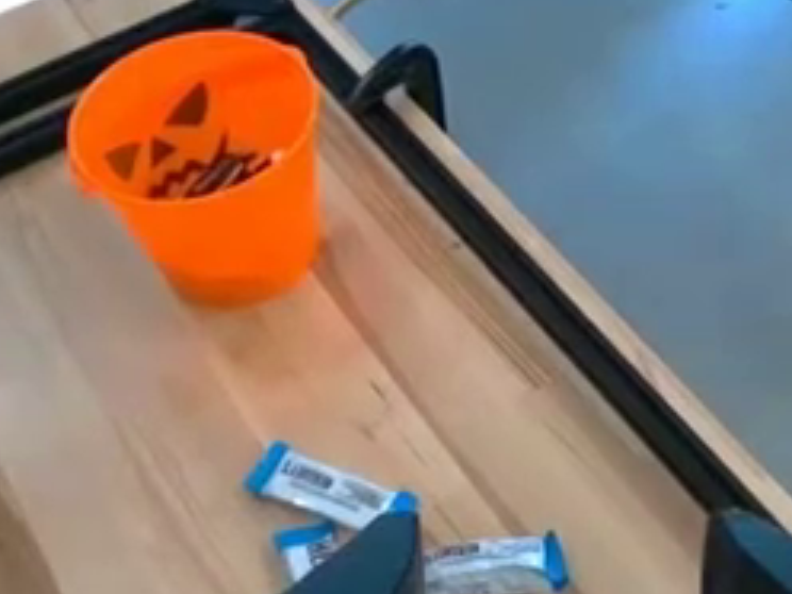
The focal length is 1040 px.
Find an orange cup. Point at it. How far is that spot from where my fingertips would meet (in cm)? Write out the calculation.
Where the fingertips would meet: pixel (582, 552), depth ≈ 10.9 cm
Orange cup: pixel (193, 119), depth ≈ 68.4 cm
Ahead = object depth - fingertip depth = 68.4 - 10.9 = 57.5 cm
Right of the fingertips ≈ -20.1 cm
Down from the fingertips ≈ -18.8 cm
Total distance = √(ahead² + right² + down²) = √(57.5² + (-20.1)² + (-18.8)²) = 63.7 cm
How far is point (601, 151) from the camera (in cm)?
195.0
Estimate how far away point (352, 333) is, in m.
0.66
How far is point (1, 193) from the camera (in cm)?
73.6
